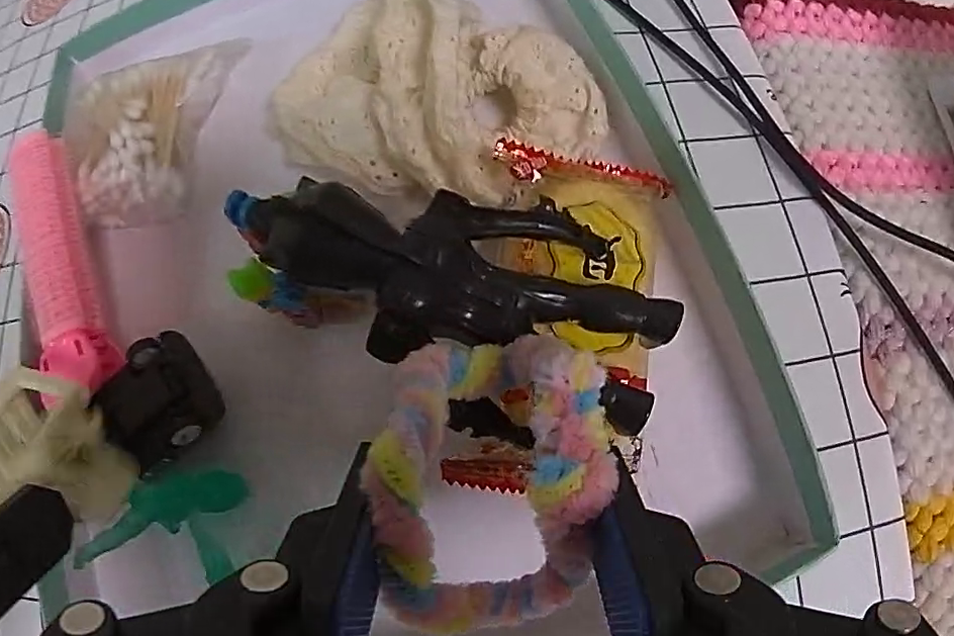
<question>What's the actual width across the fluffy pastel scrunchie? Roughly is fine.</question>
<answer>approx. 4 centimetres</answer>
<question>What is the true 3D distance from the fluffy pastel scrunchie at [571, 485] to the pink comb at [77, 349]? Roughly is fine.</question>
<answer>approx. 16 centimetres</answer>
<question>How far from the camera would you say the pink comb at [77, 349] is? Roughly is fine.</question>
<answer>approx. 17 centimetres</answer>
